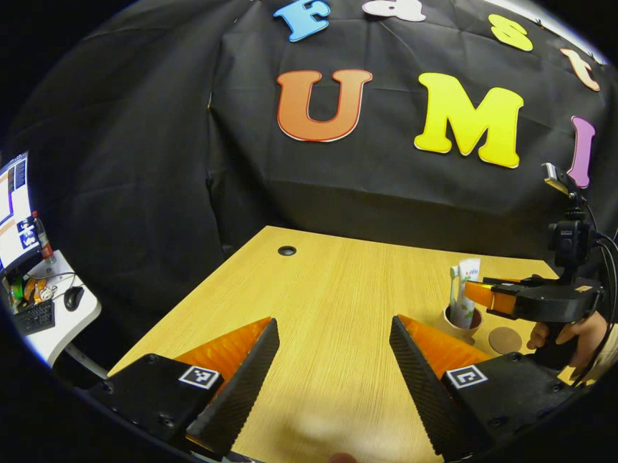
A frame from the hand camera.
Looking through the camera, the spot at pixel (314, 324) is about 16.6 in away.
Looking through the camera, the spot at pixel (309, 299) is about 19.4 in away.
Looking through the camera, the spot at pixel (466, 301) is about 11.4 in away.
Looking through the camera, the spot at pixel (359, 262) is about 24.9 in away.
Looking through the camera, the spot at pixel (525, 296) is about 6.4 in away.
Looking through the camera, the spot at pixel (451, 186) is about 22.9 in away.
